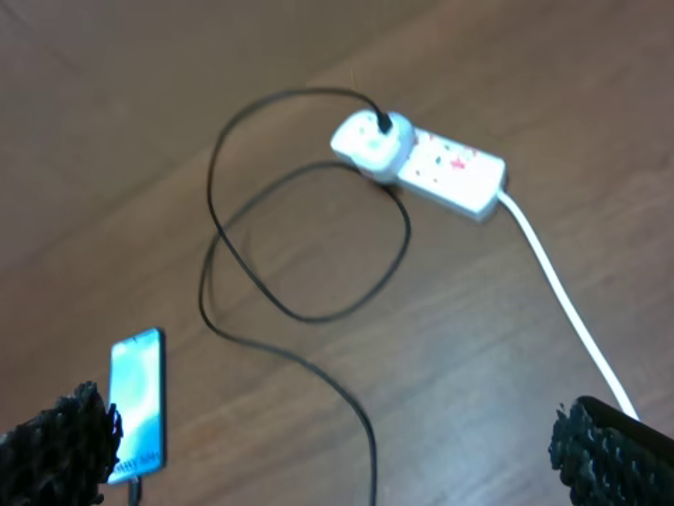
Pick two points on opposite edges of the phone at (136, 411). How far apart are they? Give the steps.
Real size ≈ 15.4 cm
Edge pixels: (136, 476), (138, 335)
Size in pixels = sqrt((138 - 136)^2 + (476 - 335)^2) = 141 px
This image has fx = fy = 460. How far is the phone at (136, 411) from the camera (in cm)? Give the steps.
Distance = focal length * real size / size in pixels = 460 * 15.4 / 141 = 50.2 cm
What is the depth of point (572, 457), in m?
0.093
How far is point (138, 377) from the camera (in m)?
0.520
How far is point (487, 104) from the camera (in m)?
0.514
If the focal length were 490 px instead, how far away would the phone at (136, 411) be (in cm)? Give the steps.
Distance = focal length * real size / size in pixels = 490 * 15.4 / 141 = 53.5 cm
